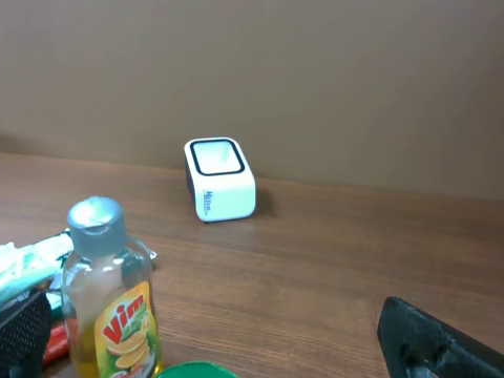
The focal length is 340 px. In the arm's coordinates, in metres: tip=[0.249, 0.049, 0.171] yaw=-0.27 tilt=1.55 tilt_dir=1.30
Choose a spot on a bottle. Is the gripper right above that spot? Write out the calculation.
Bottle: pixel (107, 299)
Spot straight below the gripper: below the picture
Gap right in the picture ≈ -0.063 m
Gap up in the picture ≈ 0.081 m
Picture right, in the arm's axes = (cos(yaw), sin(yaw)) = (cos(-0.27), sin(-0.27)) = (0.964, -0.267)
Picture up, in the arm's axes = (-sin(yaw), cos(yaw)) = (0.267, 0.964)
Move = gap right × picture right + gap up × picture up = -0.063 × (0.964, -0.267) + 0.081 × (0.267, 0.964) = (-0.039, 0.095) m
Goal = tip + move = (0.249, 0.049) + (-0.039, 0.095) = (0.210, 0.144) m
Length of the move = √((-0.039)² + 0.095²) = 0.103 m
Lined up (within 0.02 m)? 0.103 ≥ 0.02, so no
